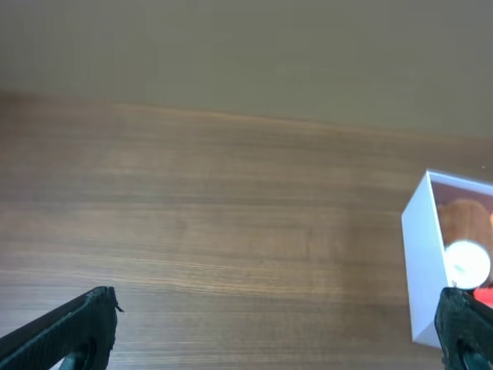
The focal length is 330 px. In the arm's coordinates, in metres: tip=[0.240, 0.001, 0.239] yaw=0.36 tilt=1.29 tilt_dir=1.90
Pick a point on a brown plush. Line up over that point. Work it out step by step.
Brown plush: pixel (463, 215)
Going straight down, the gripper lands: below the image
Offset right in the image ≈ 0.245 m
Offset up in the image ≈ 0.226 m
Image right, in the arm's axes = (cos(yaw), sin(yaw)) = (cos(0.36), sin(0.36)) = (0.936, 0.352)
Image up, in the arm's axes = (-sin(yaw), cos(yaw)) = (-0.352, 0.936)
Move = offset right * image right + offset up * image up = 0.245 * (0.936, 0.352) + 0.226 * (-0.352, 0.936) = (0.150, 0.298) m
Target = tip + move = (0.240, 0.001) + (0.150, 0.298) = (0.390, 0.299) m
Length of the move = sqrt(0.150^2 + 0.298^2) = 0.334 m
Lined up to begin with (within 0.02 m)? 0.334 >= 0.02, so no
